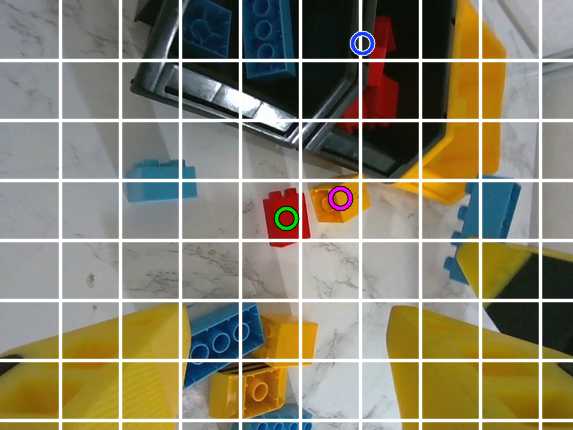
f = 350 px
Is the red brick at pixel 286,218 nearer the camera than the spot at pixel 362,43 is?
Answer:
no
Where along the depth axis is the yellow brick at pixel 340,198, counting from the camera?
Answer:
about 28.9 cm
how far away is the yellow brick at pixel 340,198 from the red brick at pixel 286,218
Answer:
about 4.9 cm
